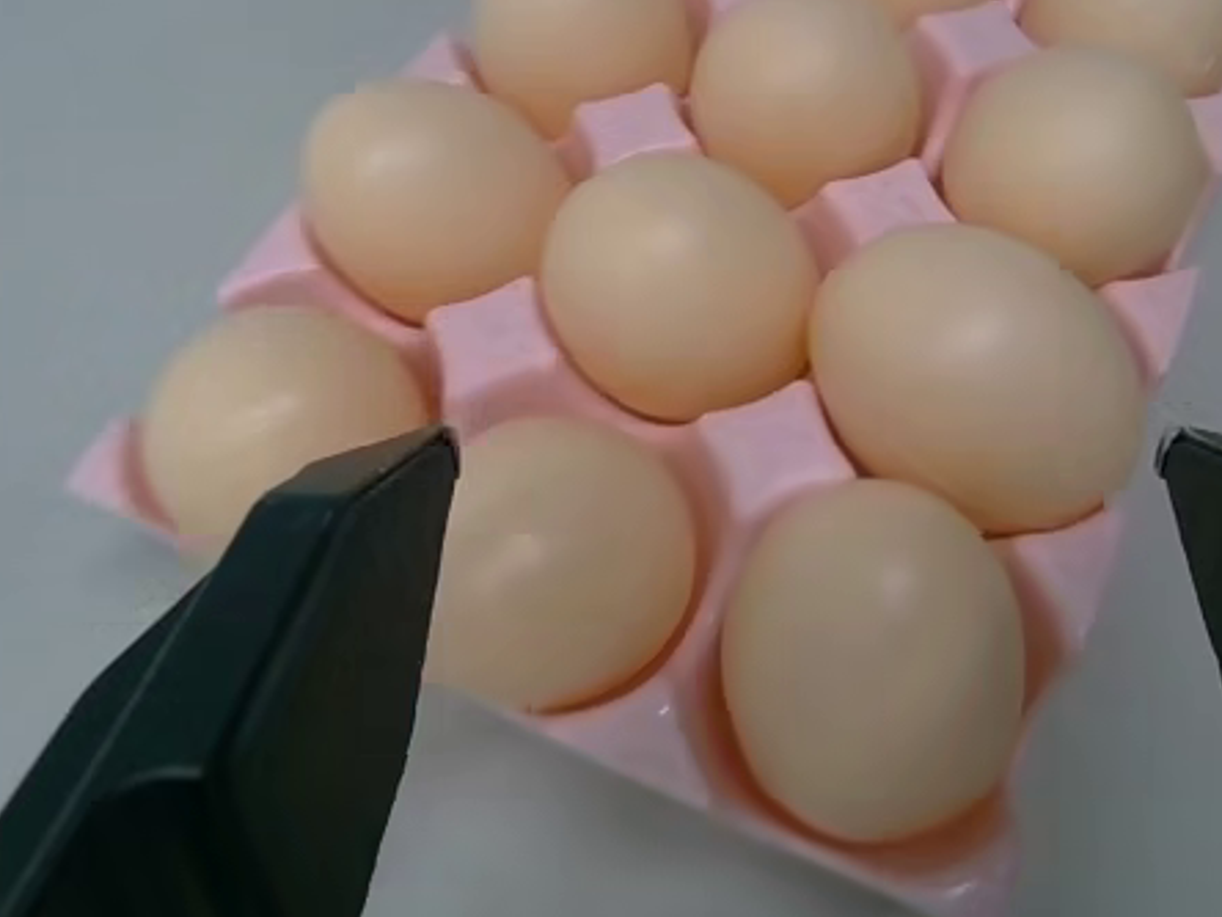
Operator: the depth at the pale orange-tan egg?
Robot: About 120 millimetres.
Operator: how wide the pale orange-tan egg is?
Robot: About 36 millimetres.
